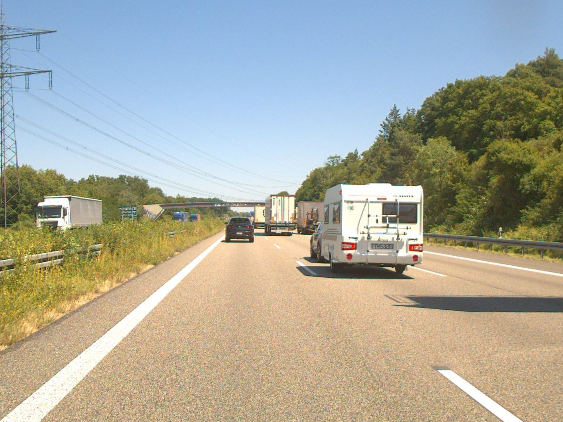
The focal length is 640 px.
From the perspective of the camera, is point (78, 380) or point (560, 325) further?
point (560, 325)

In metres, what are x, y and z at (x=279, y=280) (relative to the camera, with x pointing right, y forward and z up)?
(-0.06, 16.67, -1.71)

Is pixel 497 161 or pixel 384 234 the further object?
pixel 497 161

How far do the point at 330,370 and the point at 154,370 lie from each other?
70.6 inches

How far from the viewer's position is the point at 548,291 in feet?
48.7

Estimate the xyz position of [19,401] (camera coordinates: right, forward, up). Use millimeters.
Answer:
(-2171, 5246, -1511)

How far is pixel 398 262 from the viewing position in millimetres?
16450

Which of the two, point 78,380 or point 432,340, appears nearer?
point 78,380

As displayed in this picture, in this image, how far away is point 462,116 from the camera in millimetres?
75120

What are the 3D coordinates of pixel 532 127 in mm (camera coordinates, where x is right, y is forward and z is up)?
(23701, 62074, 7522)

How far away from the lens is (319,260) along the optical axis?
81.9 ft

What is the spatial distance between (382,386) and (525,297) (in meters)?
8.42

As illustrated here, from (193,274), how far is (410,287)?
609 centimetres

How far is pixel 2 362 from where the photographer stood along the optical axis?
6674 millimetres

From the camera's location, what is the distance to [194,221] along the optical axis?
191ft

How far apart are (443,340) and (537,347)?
1.12m

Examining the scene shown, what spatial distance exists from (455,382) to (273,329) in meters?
3.24

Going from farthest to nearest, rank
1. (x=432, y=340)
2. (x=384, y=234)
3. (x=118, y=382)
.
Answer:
(x=384, y=234)
(x=432, y=340)
(x=118, y=382)

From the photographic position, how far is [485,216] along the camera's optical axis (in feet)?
155

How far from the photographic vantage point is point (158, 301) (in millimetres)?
11904

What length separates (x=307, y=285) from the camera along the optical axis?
1541 centimetres

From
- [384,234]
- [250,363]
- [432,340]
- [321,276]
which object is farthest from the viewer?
[321,276]

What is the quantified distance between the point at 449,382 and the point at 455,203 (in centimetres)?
5069
